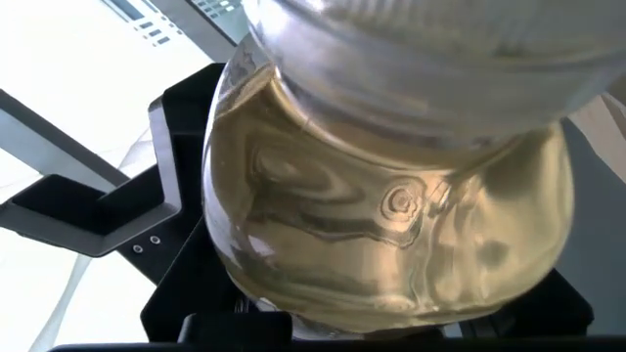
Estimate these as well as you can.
What is the depth value of point (156, 220)?
Answer: Point (156, 220) has a depth from the camera of 25.1 centimetres.
I'd like the distance from the camera to point (593, 295).
Answer: The distance between the camera and point (593, 295) comes out to 100.7 centimetres.
How long would a straight line from point (48, 153) to point (619, 293) be?
Answer: Point (48, 153) and point (619, 293) sit about 226.0 centimetres from each other.
From the camera's point of view, which is nearer: point (87, 214) or point (619, 293)?
Answer: Of point (87, 214) and point (619, 293), the one in front from the camera's view is point (87, 214).
